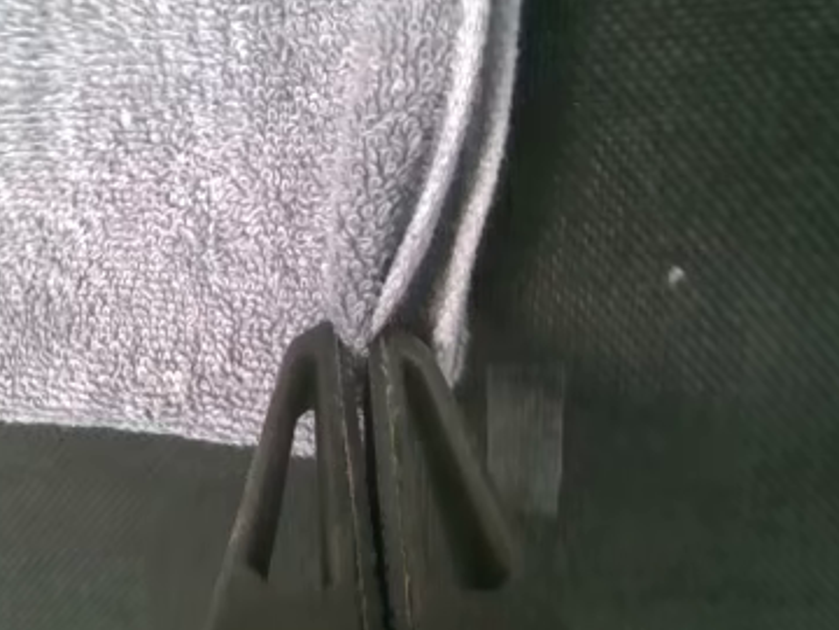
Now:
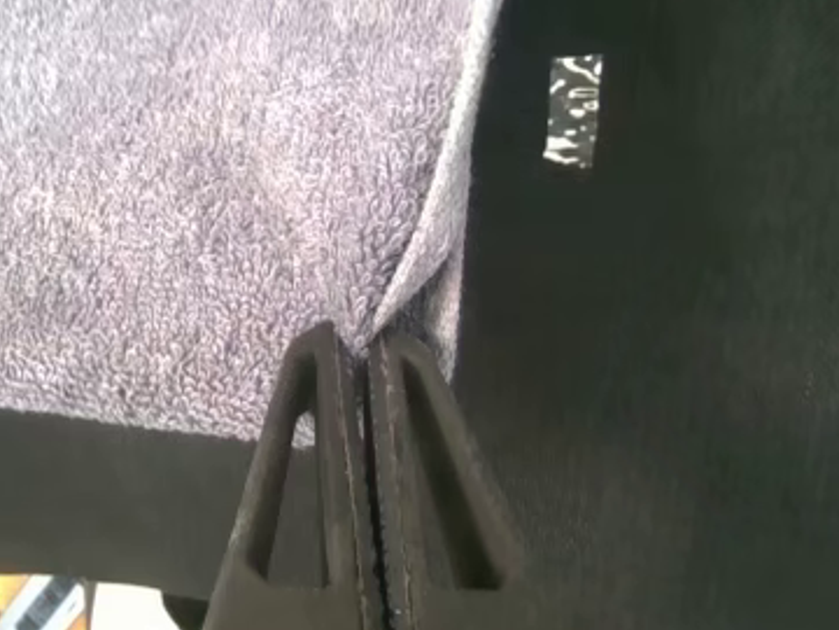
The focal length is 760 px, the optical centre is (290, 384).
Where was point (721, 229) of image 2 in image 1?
[774, 593]
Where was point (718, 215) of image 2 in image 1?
[772, 575]
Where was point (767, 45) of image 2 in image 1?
out of view
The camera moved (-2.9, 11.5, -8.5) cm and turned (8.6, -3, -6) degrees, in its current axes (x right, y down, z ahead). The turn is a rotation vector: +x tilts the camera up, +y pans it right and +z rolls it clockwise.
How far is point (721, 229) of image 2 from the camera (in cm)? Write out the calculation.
In image 1: (774, 593)
Lens distortion: small
Without the rotation = (774, 593) rotated by (-8.6, 3, 6) degrees = (831, 790)
Parallax in y = 790 - 229 = 561 px
Pixels from centre = 790 - 384 = 406 px
Depth = (focal length * move down - pixels from centre * move ahead) / parallax = (760 * 11.5 - 406 * (-8.5)) / 561 = (8740 - (-3451)) / 561 = 12191 / 561 = 21.7 cm
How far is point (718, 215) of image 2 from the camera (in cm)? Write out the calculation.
In image 1: (772, 575)
Lens distortion: small
Without the rotation = (772, 575) rotated by (-8.6, 3, 6) degrees = (829, 769)
Parallax in y = 769 - 215 = 554 px
Pixels from centre = 769 - 384 = 385 px
Depth = (focal length * move down - pixels from centre * move ahead) / parallax = (760 * 11.5 - 385 * (-8.5)) / 554 = (8740 - (-3272.5)) / 554 = 12012.5 / 554 = 21.7 cm
